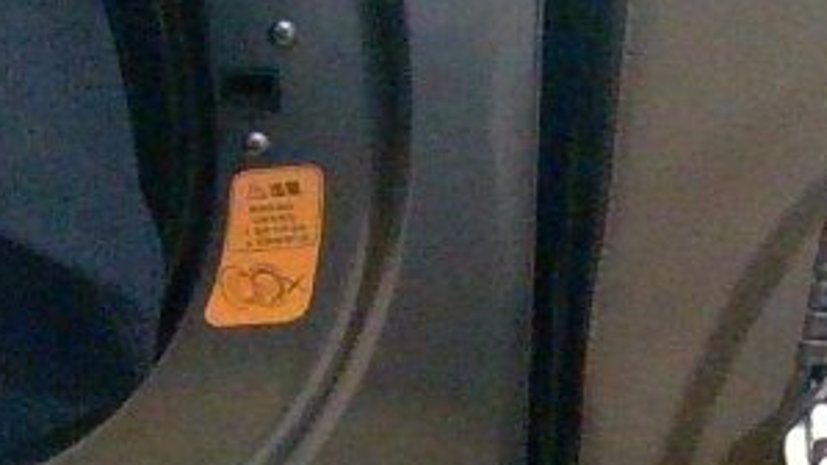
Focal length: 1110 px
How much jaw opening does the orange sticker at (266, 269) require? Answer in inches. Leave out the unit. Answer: 1.2
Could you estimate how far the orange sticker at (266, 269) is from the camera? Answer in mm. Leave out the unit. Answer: 376
